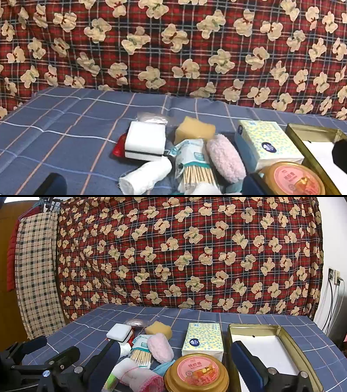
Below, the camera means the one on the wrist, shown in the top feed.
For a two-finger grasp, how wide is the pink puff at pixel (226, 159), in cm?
3.8 centimetres
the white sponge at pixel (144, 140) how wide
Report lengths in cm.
5.3 centimetres
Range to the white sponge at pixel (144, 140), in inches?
11.4 inches
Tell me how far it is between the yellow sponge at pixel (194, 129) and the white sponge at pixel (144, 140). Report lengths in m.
0.118 metres
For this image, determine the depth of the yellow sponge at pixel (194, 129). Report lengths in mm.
372 millimetres
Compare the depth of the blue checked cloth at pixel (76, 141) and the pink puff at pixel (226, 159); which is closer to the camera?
the pink puff
